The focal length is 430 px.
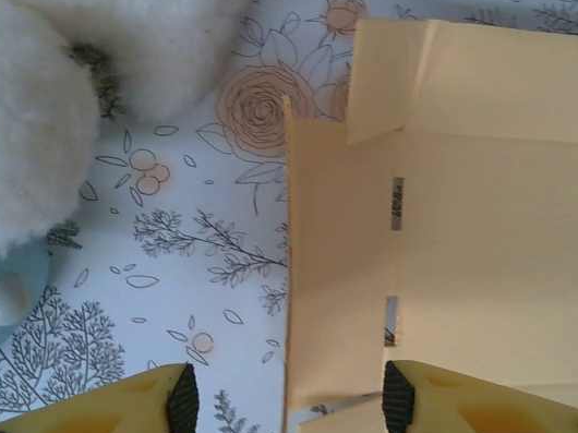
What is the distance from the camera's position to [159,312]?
6.16 inches

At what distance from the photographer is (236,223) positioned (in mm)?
165

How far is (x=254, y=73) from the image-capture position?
0.570ft

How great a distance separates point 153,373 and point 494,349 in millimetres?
147

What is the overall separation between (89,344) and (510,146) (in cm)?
17.9

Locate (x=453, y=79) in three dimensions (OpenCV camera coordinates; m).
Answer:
(0.058, -0.048, 0.150)

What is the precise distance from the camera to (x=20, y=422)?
66mm

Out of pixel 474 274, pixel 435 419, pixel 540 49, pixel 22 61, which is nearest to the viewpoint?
pixel 435 419

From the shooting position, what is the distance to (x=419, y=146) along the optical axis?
0.543ft

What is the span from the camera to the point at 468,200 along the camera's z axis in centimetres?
17.1

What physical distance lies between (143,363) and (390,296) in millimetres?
95

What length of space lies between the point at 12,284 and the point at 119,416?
6.9cm

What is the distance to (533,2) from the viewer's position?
0.202m

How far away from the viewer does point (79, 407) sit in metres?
0.070

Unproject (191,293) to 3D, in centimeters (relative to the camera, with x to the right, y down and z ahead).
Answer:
(-3.7, 2.9, 15.9)

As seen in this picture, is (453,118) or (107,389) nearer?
(107,389)

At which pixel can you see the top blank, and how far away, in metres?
(502, 231), 0.176 metres

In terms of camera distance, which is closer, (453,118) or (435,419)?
(435,419)
